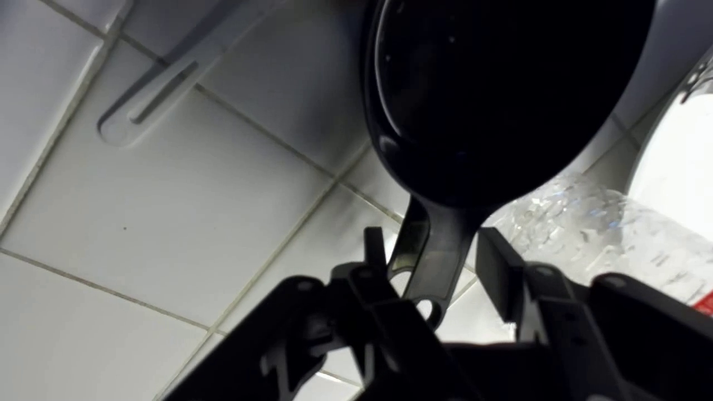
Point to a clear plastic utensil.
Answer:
(150, 105)

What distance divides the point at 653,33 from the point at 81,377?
1.117 ft

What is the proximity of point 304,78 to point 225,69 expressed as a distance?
3.1 centimetres

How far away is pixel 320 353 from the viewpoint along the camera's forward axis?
4.69 inches

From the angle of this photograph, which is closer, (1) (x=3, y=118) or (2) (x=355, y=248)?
(1) (x=3, y=118)

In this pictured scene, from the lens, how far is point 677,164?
21.9cm

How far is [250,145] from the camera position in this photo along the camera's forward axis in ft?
0.58

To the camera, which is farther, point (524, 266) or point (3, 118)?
point (3, 118)

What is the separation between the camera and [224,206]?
190 millimetres

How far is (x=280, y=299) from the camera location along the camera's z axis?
0.366 ft

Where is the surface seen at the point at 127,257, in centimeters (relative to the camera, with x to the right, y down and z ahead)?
(-10.9, 2.5, 19.3)

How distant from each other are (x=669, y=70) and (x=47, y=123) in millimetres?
280

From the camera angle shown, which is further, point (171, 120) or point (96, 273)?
point (96, 273)

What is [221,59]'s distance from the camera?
15.9cm

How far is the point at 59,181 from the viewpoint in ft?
0.55

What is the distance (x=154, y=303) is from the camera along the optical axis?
0.21 metres

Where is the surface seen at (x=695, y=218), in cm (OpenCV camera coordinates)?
(19.9, 0.9, 24.3)
